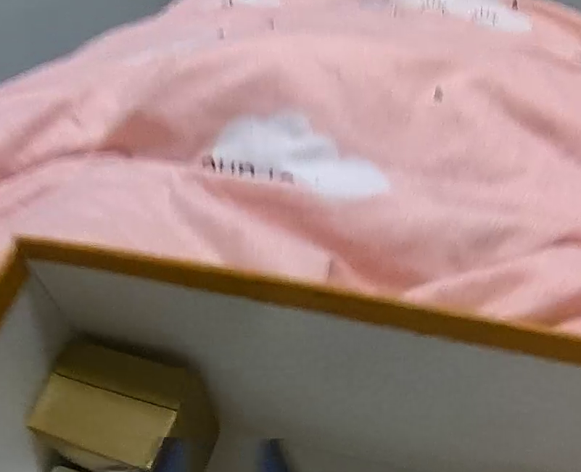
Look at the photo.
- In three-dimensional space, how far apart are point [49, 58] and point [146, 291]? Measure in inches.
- 63.4 inches
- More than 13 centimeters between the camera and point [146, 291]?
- yes
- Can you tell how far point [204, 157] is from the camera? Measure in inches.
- 16.6 inches
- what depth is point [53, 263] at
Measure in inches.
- 6.8 inches
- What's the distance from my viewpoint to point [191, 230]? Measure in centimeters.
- 33.2 centimeters
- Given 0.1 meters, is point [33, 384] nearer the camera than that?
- no
